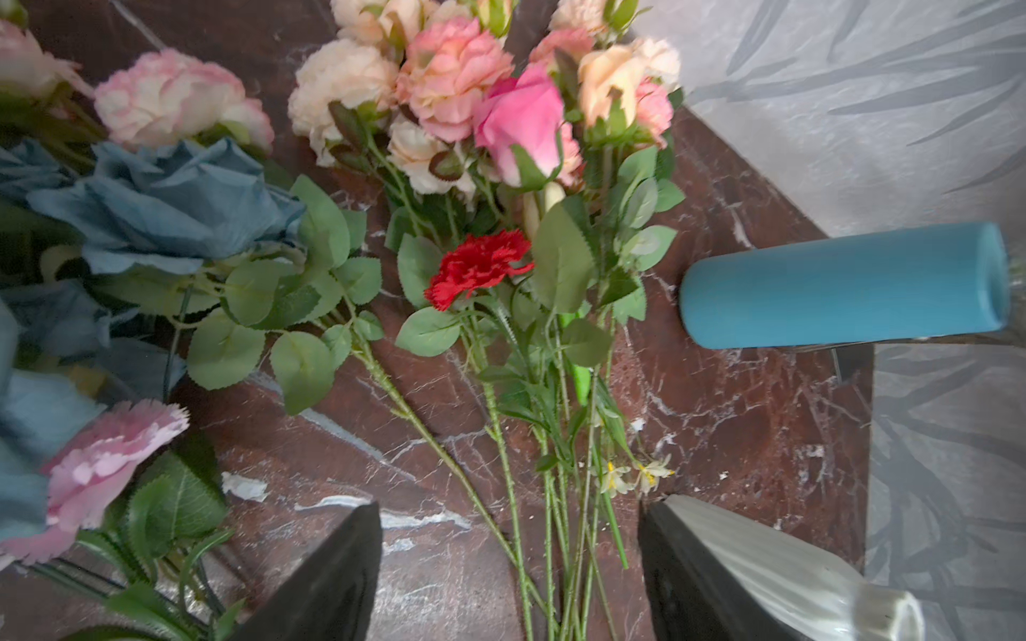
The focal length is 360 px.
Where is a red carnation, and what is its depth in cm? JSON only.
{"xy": [476, 265], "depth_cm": 21.1}
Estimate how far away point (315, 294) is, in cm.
21.3
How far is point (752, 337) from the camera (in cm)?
36.2
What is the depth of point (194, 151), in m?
0.16
